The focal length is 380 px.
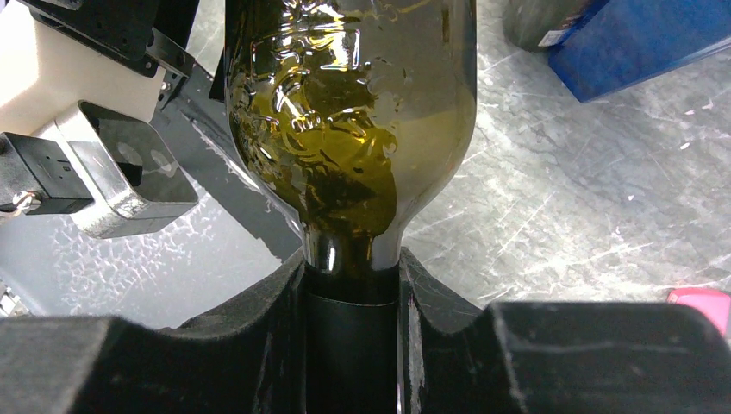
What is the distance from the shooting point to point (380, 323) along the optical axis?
0.117 meters

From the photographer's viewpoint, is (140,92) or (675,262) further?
(675,262)

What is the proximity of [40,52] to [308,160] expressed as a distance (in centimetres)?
8.7

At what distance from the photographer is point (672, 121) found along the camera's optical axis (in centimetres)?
36.1

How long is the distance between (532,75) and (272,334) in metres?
0.392

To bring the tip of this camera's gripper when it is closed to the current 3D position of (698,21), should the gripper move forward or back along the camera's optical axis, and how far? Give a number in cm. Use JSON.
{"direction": "forward", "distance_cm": 2.5}

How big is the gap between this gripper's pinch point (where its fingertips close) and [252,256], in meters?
0.373

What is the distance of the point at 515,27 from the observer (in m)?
0.352

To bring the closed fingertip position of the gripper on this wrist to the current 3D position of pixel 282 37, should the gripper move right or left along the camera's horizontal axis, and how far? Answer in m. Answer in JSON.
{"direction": "left", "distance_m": 0.018}

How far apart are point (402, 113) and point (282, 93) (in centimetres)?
3.3

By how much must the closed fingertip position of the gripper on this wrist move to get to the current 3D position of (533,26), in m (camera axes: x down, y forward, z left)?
(-0.168, 0.161, -0.140)

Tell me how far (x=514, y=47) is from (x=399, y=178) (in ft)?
1.148

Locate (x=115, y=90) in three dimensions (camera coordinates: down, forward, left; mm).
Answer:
(-43, 137, 95)

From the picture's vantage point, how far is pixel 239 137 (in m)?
0.111

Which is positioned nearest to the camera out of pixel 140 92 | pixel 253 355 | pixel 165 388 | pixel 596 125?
pixel 165 388

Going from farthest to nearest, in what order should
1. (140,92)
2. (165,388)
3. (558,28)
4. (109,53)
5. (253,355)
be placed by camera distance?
(558,28), (140,92), (109,53), (253,355), (165,388)

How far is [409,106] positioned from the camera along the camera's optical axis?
100 mm

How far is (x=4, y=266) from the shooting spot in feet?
1.950

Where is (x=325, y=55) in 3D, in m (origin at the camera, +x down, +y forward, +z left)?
(-0.039, 0.097, 0.012)

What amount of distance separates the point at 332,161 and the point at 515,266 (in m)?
0.366

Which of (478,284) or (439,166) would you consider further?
(478,284)

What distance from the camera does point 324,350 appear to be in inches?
4.58

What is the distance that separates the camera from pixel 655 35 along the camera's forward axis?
0.207 m

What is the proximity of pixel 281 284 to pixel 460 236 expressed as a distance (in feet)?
1.144

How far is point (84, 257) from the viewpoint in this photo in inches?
21.84

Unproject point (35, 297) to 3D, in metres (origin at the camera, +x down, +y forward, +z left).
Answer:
(0.146, 0.588, 0.535)

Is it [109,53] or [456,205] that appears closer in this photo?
[109,53]
